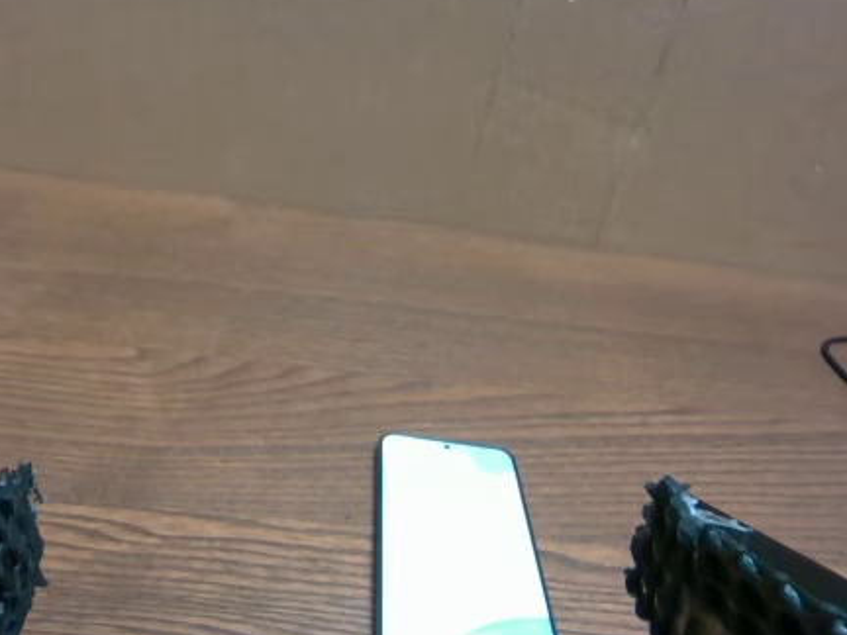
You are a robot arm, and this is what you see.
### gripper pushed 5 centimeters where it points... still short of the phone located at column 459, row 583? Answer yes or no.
yes

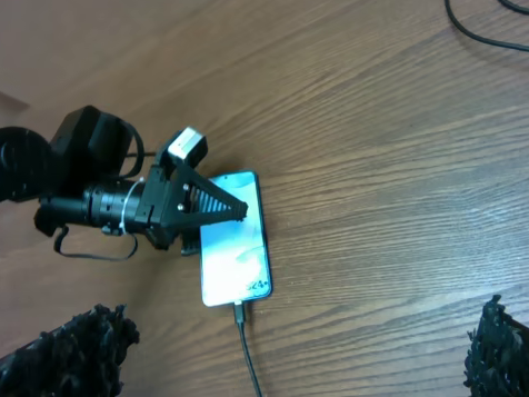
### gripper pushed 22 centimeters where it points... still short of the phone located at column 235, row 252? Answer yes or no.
yes

